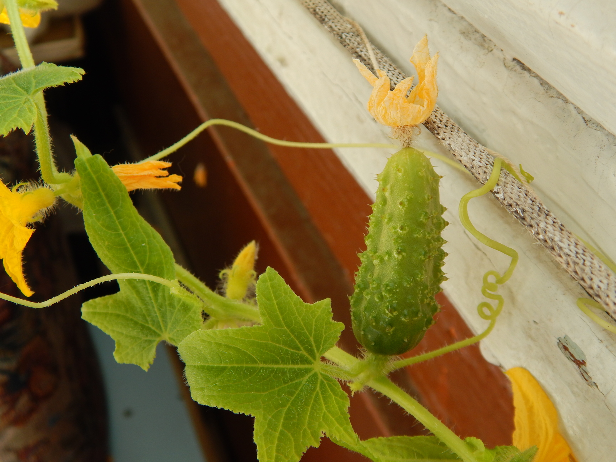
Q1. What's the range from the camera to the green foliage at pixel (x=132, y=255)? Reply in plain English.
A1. That's 10.8in.

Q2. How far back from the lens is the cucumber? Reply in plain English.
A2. Depth: 9.4in.

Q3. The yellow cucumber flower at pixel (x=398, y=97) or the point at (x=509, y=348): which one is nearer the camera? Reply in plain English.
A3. Pretty sure it's the yellow cucumber flower at pixel (x=398, y=97).

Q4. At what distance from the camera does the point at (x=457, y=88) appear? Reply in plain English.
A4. About 11.6in.

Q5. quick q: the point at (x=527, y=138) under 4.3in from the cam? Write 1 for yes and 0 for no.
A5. 0

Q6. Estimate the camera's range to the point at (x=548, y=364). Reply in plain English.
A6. Close to 11.5in.

